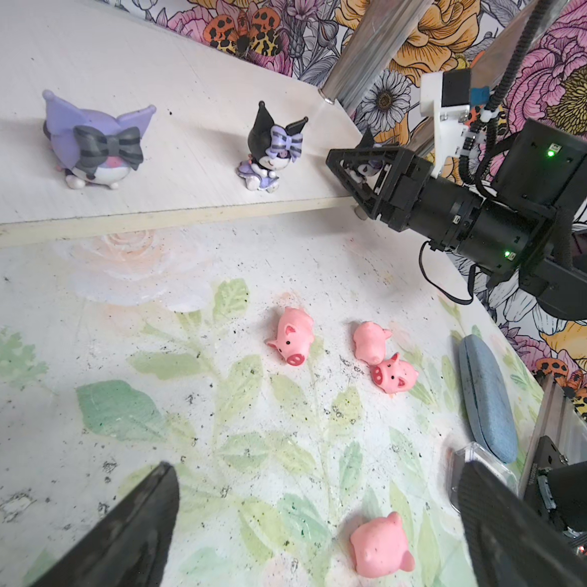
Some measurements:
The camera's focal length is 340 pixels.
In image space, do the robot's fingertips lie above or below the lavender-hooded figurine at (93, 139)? below
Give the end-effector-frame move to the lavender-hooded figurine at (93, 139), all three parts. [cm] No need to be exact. left by 10 centimeters; up by 8 centimeters; forward by 11 centimeters
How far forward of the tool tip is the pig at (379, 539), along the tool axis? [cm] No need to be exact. 7 centimeters
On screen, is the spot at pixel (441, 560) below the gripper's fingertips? yes
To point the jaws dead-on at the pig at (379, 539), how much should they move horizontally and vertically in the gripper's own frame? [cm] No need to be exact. right by 4 centimeters; down by 16 centimeters
